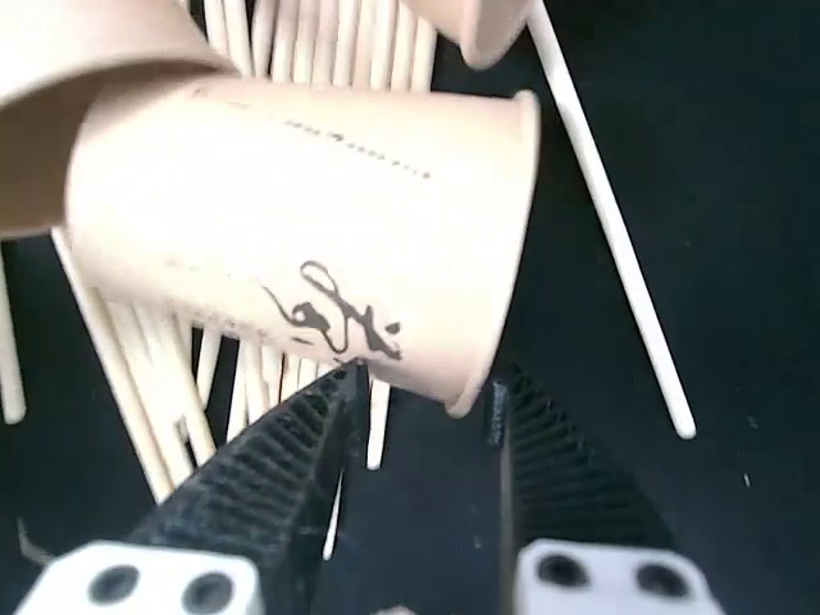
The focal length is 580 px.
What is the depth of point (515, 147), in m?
0.116
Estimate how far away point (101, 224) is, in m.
0.134
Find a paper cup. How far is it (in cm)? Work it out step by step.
Position in the image: (331, 224)
Edges: (72, 166), (517, 259)
Apparent span = √((517 − 72)² + (259 − 166)²) = 455 px
Real span ≈ 10.2 cm
Depth = focal length × real span / apparent span = 580 × 10.2 / 455 = 13.0 cm
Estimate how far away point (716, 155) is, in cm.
16.4
